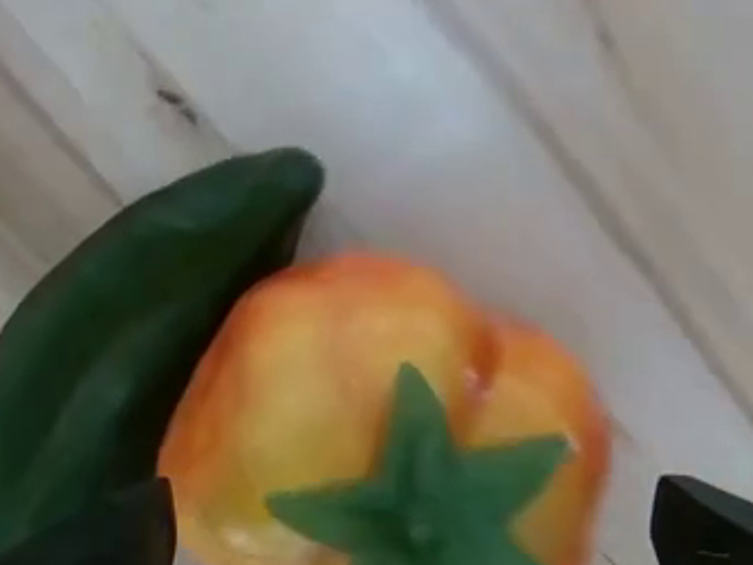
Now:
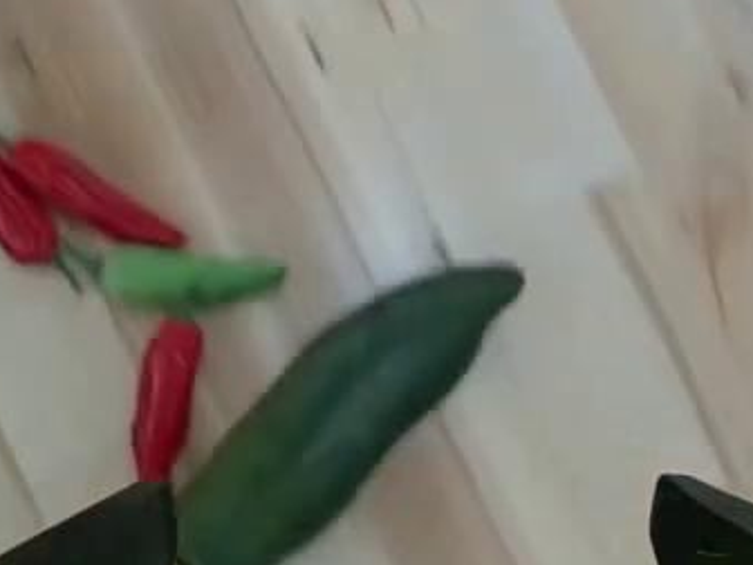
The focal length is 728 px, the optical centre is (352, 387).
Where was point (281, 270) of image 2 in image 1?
out of view
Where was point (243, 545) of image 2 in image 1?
out of view
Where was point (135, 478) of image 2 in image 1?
out of view
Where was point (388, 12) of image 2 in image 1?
out of view
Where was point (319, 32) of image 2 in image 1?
out of view
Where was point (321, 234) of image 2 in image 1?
[0, 127]
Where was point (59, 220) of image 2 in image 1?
out of view
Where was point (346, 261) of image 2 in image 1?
[44, 155]
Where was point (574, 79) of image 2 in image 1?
out of view
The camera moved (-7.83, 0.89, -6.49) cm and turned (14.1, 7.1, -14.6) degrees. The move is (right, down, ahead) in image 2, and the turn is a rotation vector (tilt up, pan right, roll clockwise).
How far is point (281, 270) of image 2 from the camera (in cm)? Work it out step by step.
Same point in image 1: out of view, so can't triangulate
Depth ≈ 21.7 cm
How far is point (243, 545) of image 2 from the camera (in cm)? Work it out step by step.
Same point in image 1: out of view, so can't triangulate
Depth ≈ 19.3 cm
